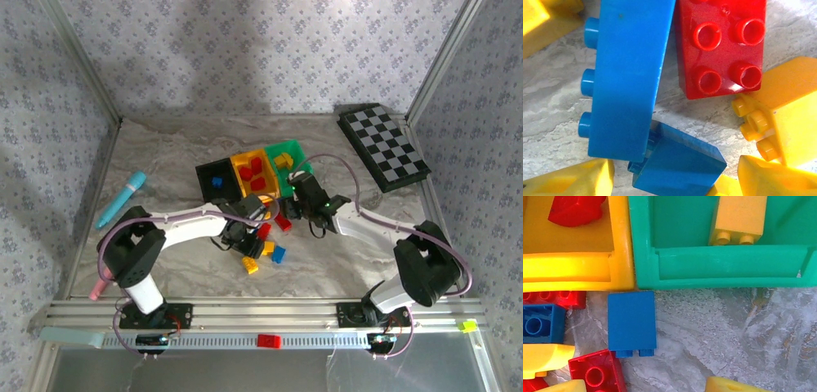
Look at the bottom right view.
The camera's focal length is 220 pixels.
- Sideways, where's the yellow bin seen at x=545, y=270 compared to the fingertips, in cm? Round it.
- It's 7 cm to the left.
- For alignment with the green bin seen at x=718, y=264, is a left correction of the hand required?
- no
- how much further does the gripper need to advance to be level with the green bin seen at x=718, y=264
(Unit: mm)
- 68 mm along the approach axis.
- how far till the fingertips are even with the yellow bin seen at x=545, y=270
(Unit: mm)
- Roughly 79 mm.
